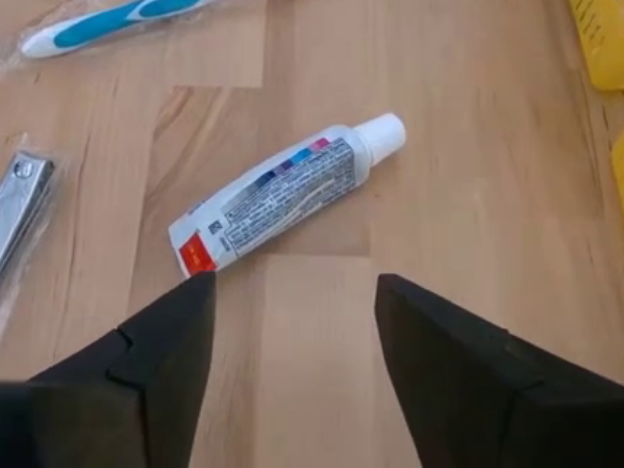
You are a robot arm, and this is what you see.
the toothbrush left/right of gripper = left
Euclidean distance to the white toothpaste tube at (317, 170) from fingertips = 3 inches
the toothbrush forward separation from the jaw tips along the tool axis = 6 inches
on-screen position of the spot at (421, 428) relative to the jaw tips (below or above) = below
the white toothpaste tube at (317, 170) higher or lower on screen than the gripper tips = higher
